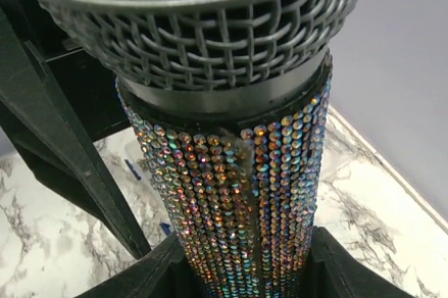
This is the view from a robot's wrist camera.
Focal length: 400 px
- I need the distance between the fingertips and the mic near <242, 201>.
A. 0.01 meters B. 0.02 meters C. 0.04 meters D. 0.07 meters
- D.
